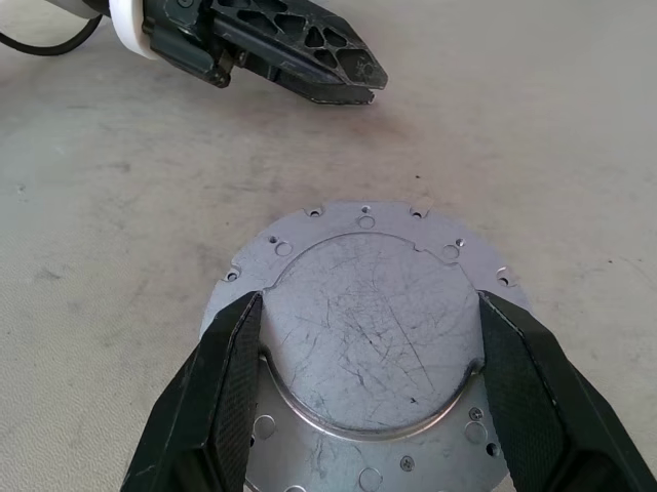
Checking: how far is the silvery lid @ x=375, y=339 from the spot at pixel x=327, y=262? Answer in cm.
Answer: About 2.5 centimeters.
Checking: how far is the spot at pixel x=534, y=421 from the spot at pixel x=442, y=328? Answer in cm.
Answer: About 3.2 centimeters.
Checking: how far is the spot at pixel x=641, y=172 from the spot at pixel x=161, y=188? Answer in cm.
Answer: About 20.5 centimeters.
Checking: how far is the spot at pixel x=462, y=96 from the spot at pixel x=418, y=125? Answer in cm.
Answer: About 3.5 centimeters.
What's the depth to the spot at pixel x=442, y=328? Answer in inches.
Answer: About 3.9 inches.
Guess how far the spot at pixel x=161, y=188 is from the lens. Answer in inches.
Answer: About 6.7 inches.
